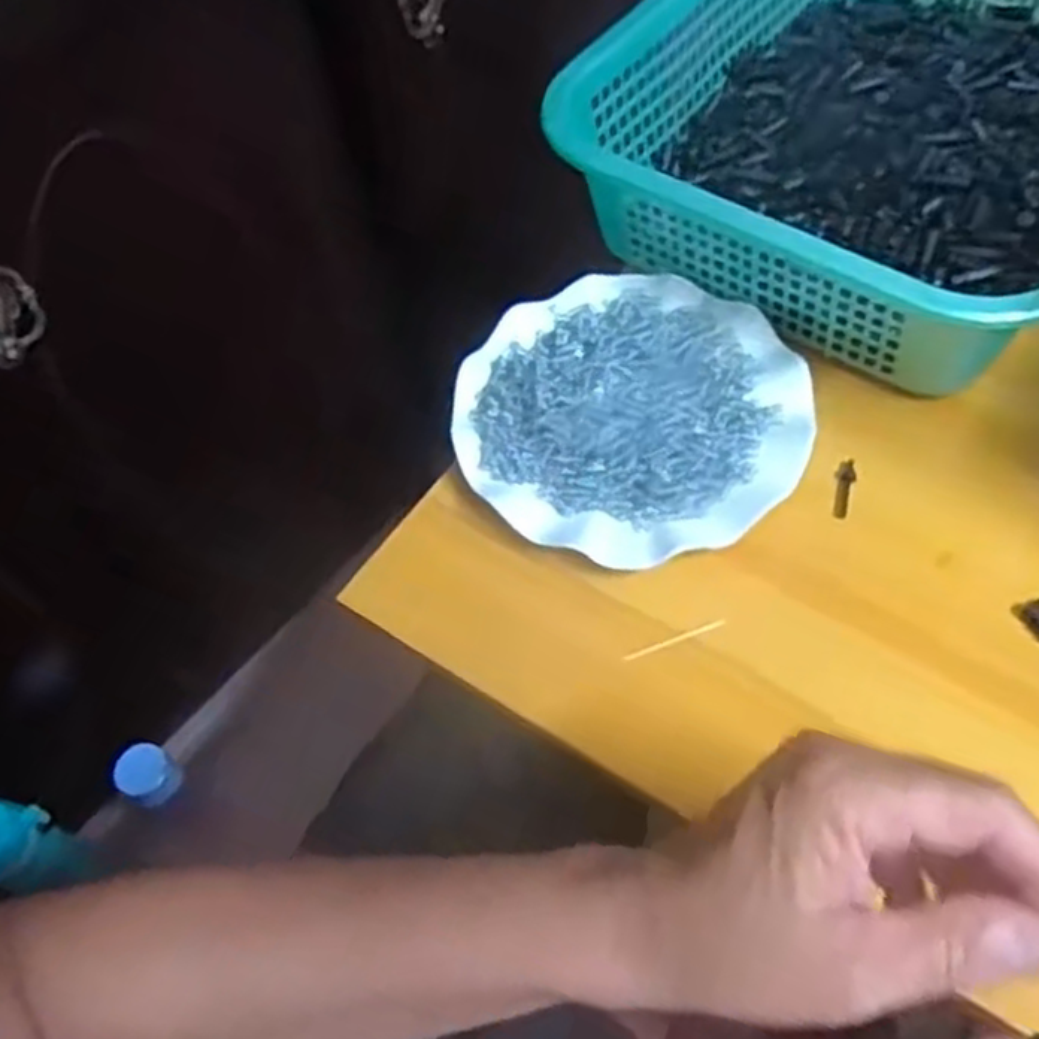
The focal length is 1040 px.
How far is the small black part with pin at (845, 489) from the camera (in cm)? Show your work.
Endpoints: (846, 459), (842, 520)
Real span ≈ 3.1 cm
Span in pixels = √((846 - 842)² + (520 - 459)²) = 61 px
Distance from the camera = focal length · real span / span in pixels = 1040 · 3.1 / 61 = 52.9 cm
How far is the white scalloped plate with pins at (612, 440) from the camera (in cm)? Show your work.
Endpoints: (449, 426), (816, 426)
Real span ≈ 19.4 cm
Span in pixels = 816 - 449 = 367 px
Distance from the camera = focal length · real span / span in pixels = 1040 · 19.4 / 367 = 55.0 cm
